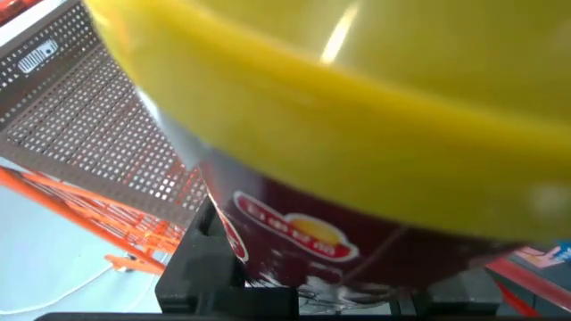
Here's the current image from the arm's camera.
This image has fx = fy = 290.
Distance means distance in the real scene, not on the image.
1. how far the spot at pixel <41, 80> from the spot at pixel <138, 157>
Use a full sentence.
In the real scene, the spot at pixel <41, 80> and the spot at pixel <138, 157> are separated by 9.4 inches, point to point.
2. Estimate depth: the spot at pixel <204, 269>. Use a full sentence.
The camera sees the spot at pixel <204, 269> at a depth of 2.9 inches.
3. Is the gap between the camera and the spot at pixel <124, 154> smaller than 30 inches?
yes
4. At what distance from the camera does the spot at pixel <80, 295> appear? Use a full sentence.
The spot at pixel <80, 295> is at a depth of 44.6 inches.
